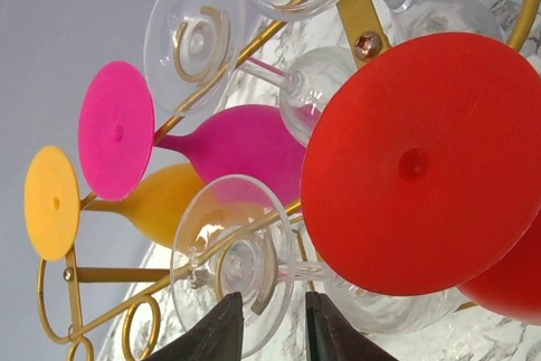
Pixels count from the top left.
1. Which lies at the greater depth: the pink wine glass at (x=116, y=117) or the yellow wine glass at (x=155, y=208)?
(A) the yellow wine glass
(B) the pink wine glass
A
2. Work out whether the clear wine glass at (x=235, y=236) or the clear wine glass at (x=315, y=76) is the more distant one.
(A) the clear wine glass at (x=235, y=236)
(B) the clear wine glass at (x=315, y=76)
B
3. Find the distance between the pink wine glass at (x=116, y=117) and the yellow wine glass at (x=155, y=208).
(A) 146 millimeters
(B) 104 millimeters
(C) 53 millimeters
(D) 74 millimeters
B
